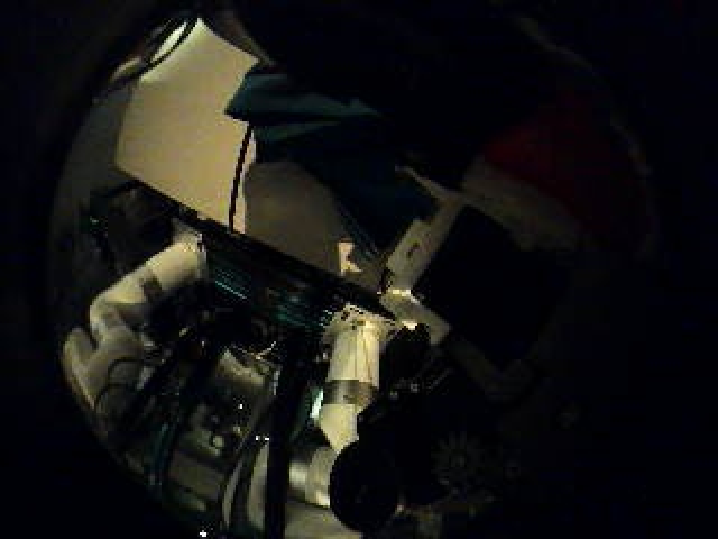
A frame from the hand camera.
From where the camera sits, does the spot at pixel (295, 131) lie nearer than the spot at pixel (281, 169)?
yes
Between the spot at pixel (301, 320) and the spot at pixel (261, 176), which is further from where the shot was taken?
the spot at pixel (301, 320)
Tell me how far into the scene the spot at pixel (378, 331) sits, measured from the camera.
13.6 in
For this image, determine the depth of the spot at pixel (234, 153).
6.7 in
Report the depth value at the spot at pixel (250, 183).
7.6 in
